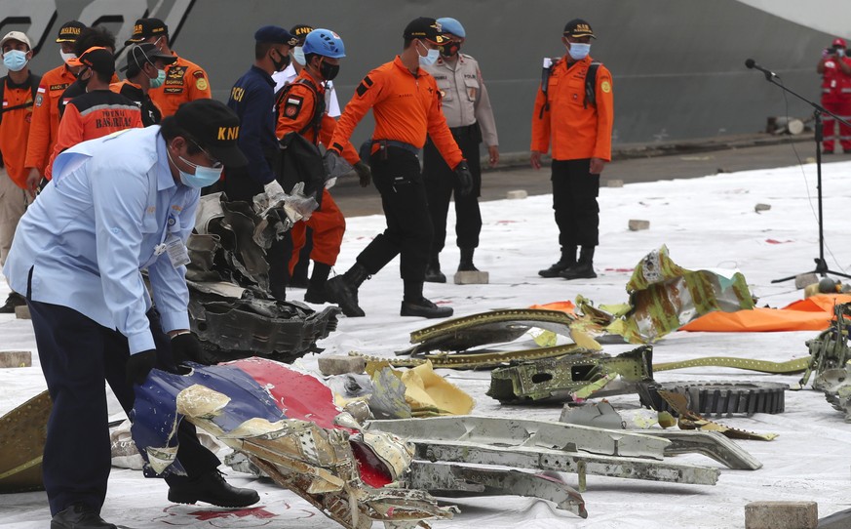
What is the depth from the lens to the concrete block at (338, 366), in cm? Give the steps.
Edges: (317, 366), (366, 363)
Physical span across the line of sight ≈ 24.3 cm
Apparent span = √((366 − 317)² + (366 − 363)²) = 49 px
Focal length ≈ 2740 px
Distance = focal length × physical span ÷ apparent span = 2740 × 24.3 ÷ 49 = 1358.8 cm
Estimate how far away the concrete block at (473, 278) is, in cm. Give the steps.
Edges: (453, 278), (489, 277)
Physical span across the line of sight ≈ 27.7 cm
Apparent span = √((489 − 453)² + (278 − 277)²) = 36 px
Distance = focal length × physical span ÷ apparent span = 2740 × 27.7 ÷ 36 = 2108.3 cm
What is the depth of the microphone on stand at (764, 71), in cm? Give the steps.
Edges: (745, 60), (777, 80)
Physical span across the line of sight ≈ 24.7 cm
Apparent span = √((777 − 745)² + (80 − 60)²) = 38 px
Distance = focal length × physical span ÷ apparent span = 2740 × 24.7 ÷ 38 = 1781.0 cm
